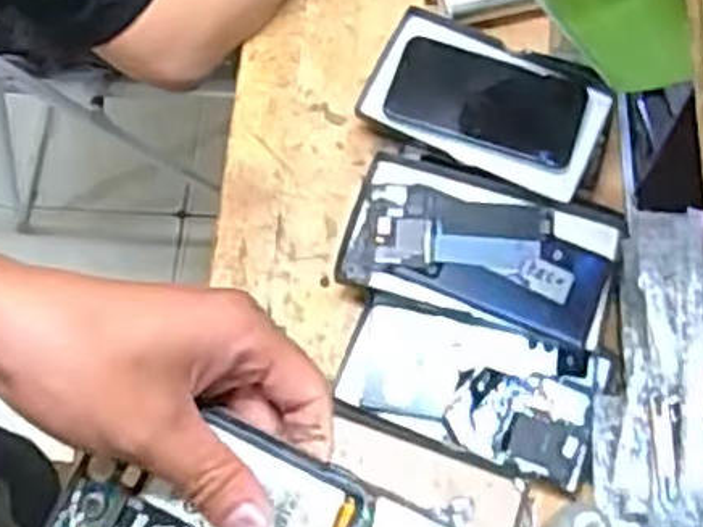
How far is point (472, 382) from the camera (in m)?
0.672
